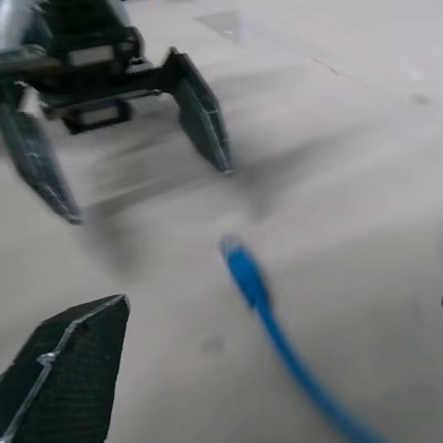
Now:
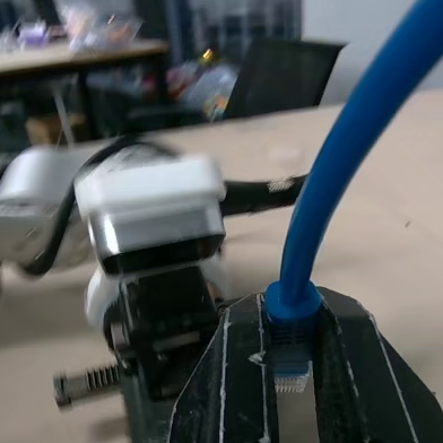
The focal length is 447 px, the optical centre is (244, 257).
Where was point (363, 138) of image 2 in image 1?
on the gripper
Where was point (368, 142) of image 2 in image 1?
on the gripper
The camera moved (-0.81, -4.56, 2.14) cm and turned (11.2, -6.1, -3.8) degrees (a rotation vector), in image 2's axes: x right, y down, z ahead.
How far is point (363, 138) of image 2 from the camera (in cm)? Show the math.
Same point in image 1: it moves with the camera, so can't triangulate
Estimated depth ≈ 6.0 cm
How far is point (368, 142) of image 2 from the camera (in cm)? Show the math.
Same point in image 1: it moves with the camera, so can't triangulate
Estimated depth ≈ 6.1 cm
